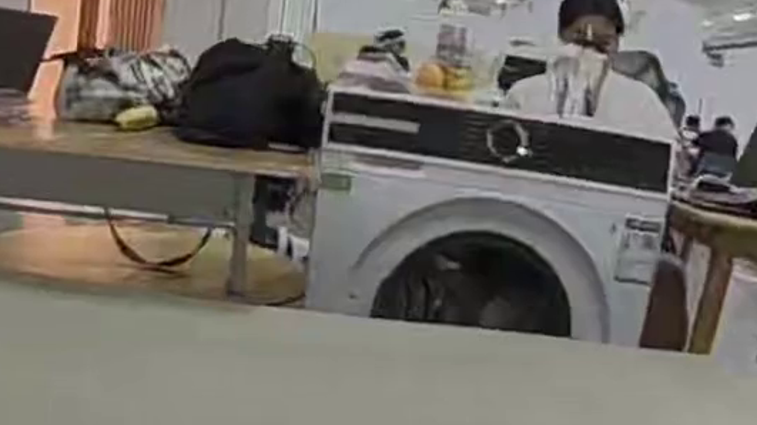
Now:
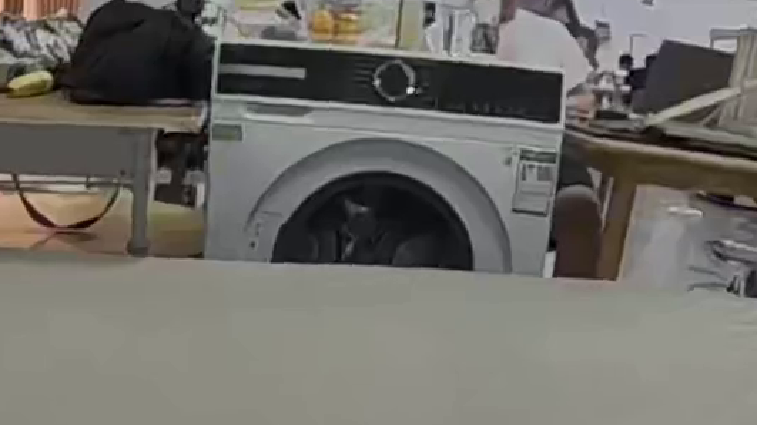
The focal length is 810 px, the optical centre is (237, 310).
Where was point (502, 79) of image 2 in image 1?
[612, 145]
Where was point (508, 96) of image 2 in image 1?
[616, 162]
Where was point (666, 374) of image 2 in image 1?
out of view
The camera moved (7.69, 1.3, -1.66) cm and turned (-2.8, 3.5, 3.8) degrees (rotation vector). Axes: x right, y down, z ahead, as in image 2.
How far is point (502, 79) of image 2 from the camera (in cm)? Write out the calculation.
In image 1: (612, 145)
Lens distortion: too large to triangulate
Depth by eye ≈ 123.7 cm
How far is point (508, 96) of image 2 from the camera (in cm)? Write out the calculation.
In image 1: (616, 162)
Lens distortion: too large to triangulate
Depth by eye ≈ 124.1 cm
